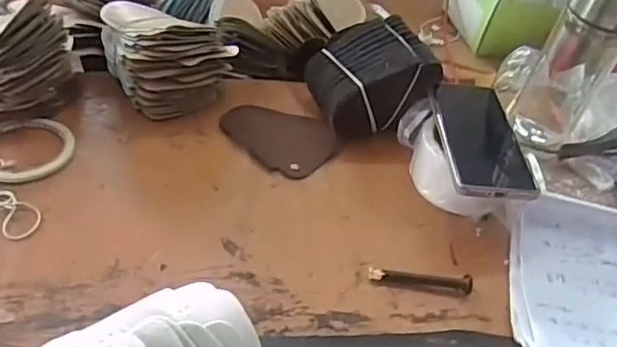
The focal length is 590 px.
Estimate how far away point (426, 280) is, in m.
0.493
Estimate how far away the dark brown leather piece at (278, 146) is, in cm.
63.4
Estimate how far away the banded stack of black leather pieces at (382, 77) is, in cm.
65.0
